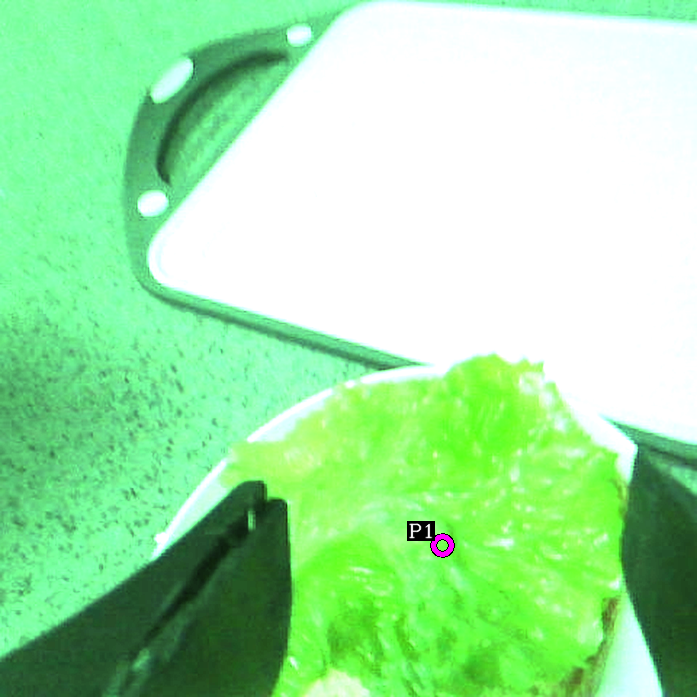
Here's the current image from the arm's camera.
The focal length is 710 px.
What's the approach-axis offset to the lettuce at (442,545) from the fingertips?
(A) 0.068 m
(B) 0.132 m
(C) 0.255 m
A
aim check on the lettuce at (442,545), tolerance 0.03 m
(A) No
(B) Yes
A
